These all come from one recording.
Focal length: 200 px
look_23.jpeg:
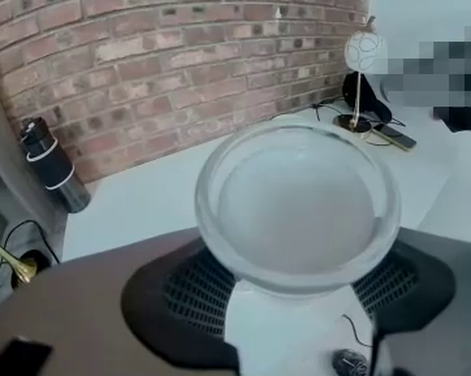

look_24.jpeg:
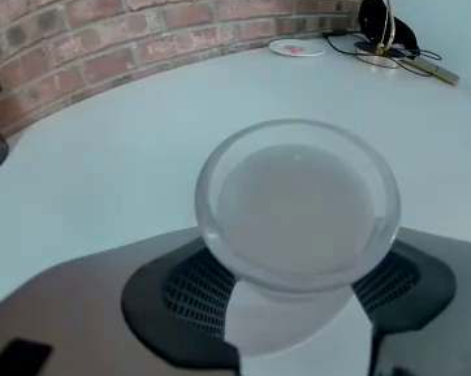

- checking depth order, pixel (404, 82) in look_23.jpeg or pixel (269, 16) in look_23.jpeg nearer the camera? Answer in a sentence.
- Of pixel (404, 82) in look_23.jpeg and pixel (269, 16) in look_23.jpeg, the shallower in depth is pixel (404, 82) in look_23.jpeg.
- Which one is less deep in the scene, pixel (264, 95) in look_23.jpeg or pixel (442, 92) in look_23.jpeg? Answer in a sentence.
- Of pixel (264, 95) in look_23.jpeg and pixel (442, 92) in look_23.jpeg, the lower depth value goes to pixel (442, 92) in look_23.jpeg.
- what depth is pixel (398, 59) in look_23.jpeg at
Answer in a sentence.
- Relative to the camera, pixel (398, 59) in look_23.jpeg sits at a depth of 52.6 cm.
